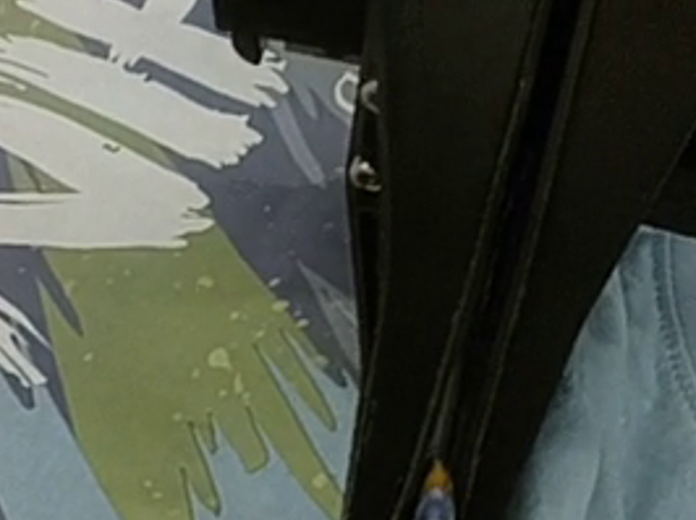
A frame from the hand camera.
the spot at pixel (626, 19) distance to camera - 3.7 inches.
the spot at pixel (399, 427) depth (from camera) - 3.7 inches.
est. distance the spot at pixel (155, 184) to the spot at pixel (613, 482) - 5.2 inches.
